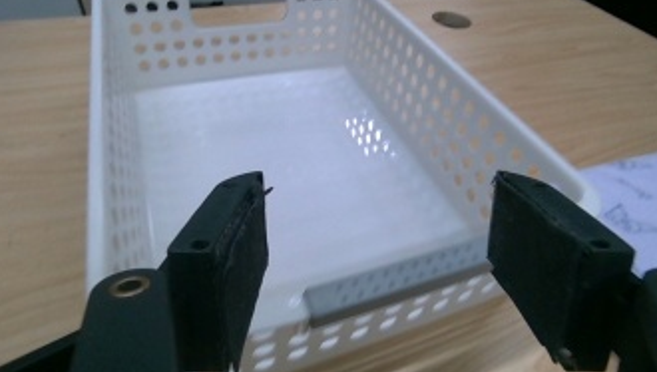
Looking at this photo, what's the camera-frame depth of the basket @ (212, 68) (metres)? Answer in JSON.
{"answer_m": 0.37}
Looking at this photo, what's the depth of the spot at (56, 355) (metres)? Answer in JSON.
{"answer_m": 0.06}
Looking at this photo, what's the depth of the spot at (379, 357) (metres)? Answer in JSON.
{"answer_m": 0.22}
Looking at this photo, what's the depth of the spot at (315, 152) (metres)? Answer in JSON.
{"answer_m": 0.32}
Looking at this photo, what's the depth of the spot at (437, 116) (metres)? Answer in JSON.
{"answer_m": 0.29}
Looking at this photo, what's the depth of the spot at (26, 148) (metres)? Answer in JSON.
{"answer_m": 0.30}
